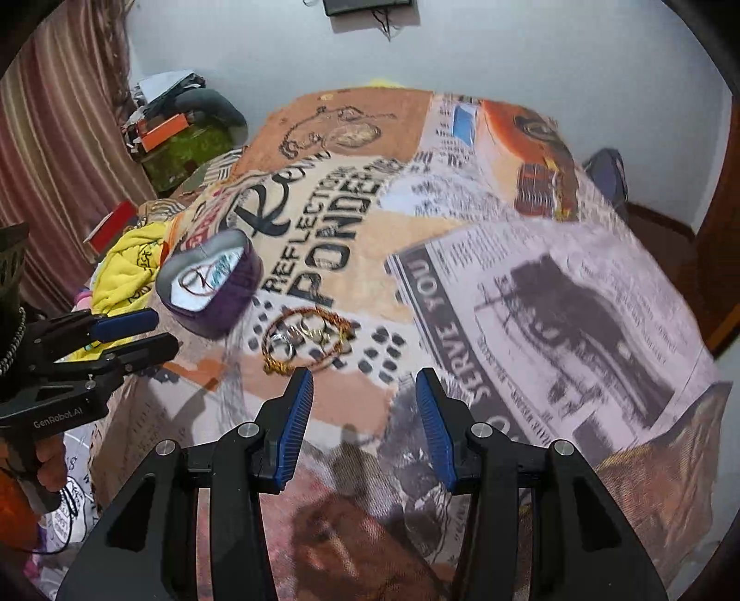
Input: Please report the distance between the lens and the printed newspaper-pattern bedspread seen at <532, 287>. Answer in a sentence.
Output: The depth of the printed newspaper-pattern bedspread seen at <532, 287> is 199 millimetres.
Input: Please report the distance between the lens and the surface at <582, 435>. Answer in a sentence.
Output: The depth of the surface at <582, 435> is 100 millimetres.
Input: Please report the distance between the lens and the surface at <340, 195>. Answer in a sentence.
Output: The depth of the surface at <340, 195> is 281 millimetres.
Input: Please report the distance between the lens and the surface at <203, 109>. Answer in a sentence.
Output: The depth of the surface at <203, 109> is 1155 millimetres.
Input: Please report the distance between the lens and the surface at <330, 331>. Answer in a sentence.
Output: The depth of the surface at <330, 331> is 212 millimetres.
